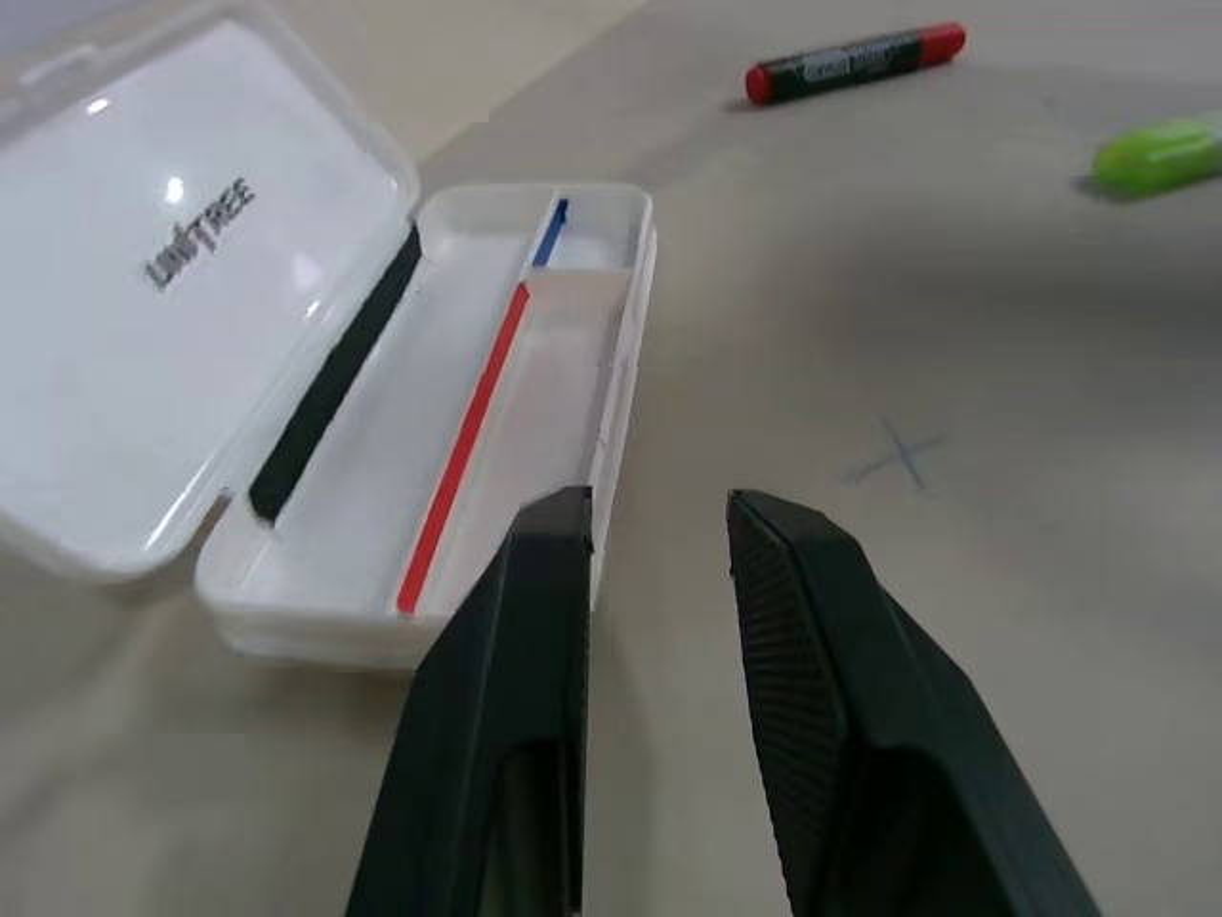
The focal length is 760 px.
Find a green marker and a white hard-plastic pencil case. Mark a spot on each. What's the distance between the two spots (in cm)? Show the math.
Green marker: pixel (1159, 157), depth ≈ 27.0 cm
White hard-plastic pencil case: pixel (243, 323), depth ≈ 19.6 cm
Offset in the image plane ≈ 30.5 cm
Depth offset = 27.0 − 19.6 = 7.4 cm
Total distance = √(offset in the image plane² + depth offset²) = √(30.5² + 7.4²) = 31.4 cm
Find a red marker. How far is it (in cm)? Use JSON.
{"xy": [884, 56], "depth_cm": 35.7}
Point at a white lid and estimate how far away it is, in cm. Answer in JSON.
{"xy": [146, 396], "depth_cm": 16.9}
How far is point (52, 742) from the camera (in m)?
0.148
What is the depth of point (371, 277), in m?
0.231
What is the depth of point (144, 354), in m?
0.172
